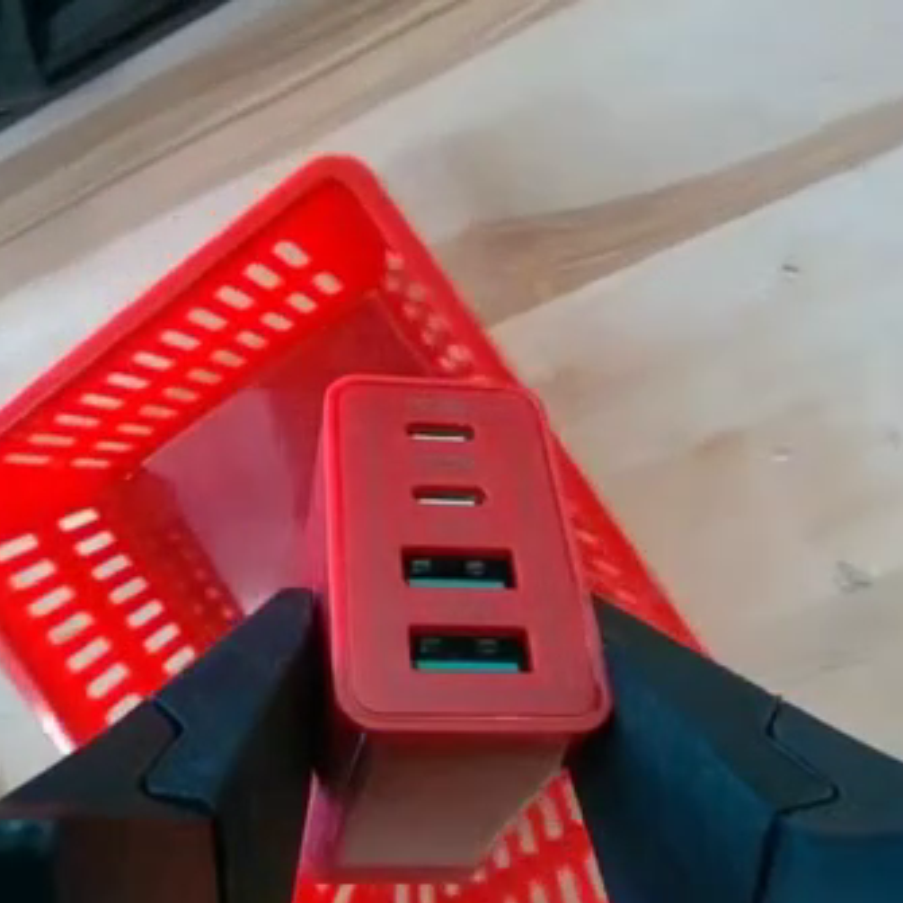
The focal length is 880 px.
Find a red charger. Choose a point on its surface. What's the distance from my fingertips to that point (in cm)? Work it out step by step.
Where the fingertips would meet: pixel (431, 644), depth: about 11.0 cm
Red charger: pixel (456, 597), depth: about 8.8 cm
Forward = object depth - fingertip depth = 8.8 - 11.0 = -2.2 cm
Right of the fingertips: about 0.1 cm
Down from the fingertips: about -0.8 cm
Straight-line distance = sqrt(forward^2 + right^2 + down^2) = sqrt((-2.2)^2 + 0.1^2 + (-0.8)^2) = 2.3 cm
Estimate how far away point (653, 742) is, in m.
0.076
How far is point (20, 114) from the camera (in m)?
0.216
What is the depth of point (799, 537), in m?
0.199
